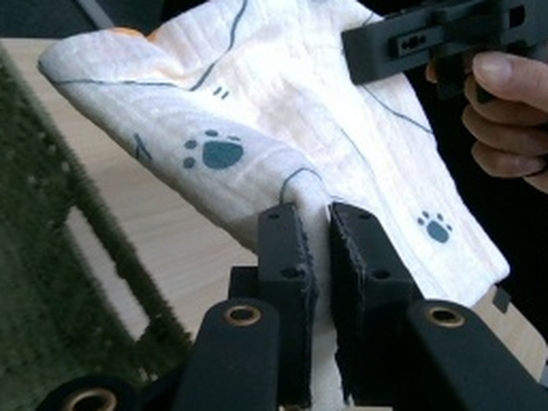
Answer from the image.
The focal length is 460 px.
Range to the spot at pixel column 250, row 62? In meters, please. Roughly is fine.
0.17 m
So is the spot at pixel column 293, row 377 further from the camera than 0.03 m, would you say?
Yes
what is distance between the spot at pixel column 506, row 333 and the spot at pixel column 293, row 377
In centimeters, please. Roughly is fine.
57 cm
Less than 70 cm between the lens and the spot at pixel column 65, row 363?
Yes
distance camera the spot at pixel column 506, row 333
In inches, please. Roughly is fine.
22 in
